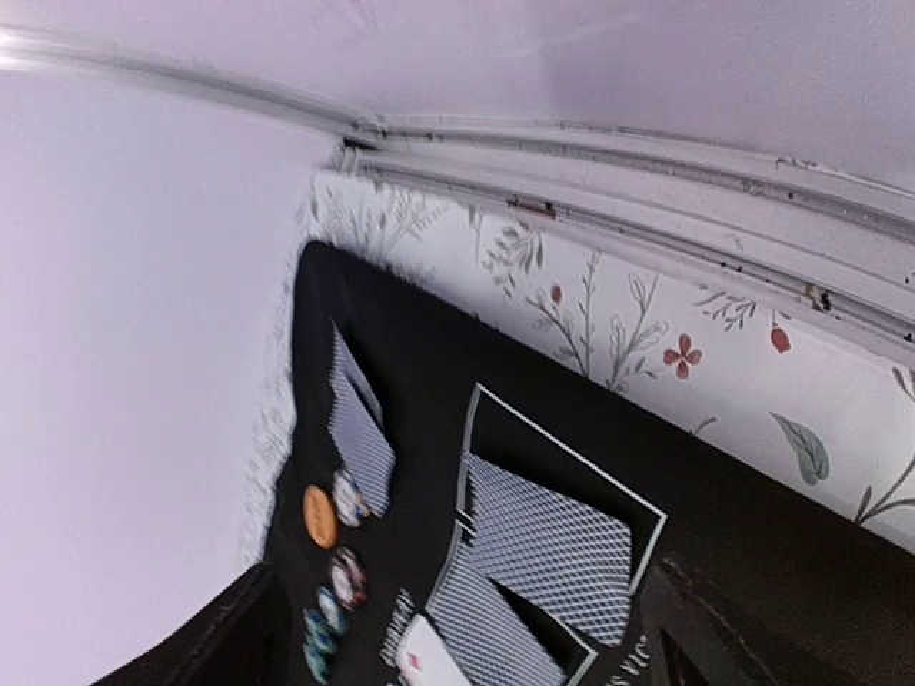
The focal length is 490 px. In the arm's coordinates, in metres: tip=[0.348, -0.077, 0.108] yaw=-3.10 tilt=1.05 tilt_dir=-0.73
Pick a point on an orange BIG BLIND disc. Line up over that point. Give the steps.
Orange BIG BLIND disc: at (322, 525)
Going straight down, the gripper lands at: (657, 530)
Offset right in the image ~ -0.289 m
Offset up in the image ~ -0.034 m
Image right, in the arm's axes = (cos(yaw), sin(yaw)) = (cos(-3.10), sin(-3.10)) = (-0.999, -0.042)
Image up, in the arm's axes = (-sin(yaw), cos(yaw)) = (0.042, -0.999)
Move = offset right * image right + offset up * image up = -0.289 * (-0.999, -0.042) + (-0.034) * (0.042, -0.999) = (0.287, 0.046) m
Target = tip + move = (0.348, -0.077) + (0.287, 0.046) = (0.635, -0.031) m
Distance to move = sqrt(0.287**2 + 0.046**2) = 0.291 m
Lined up before the move (within 0.02 m)? 0.291 >= 0.02, so no
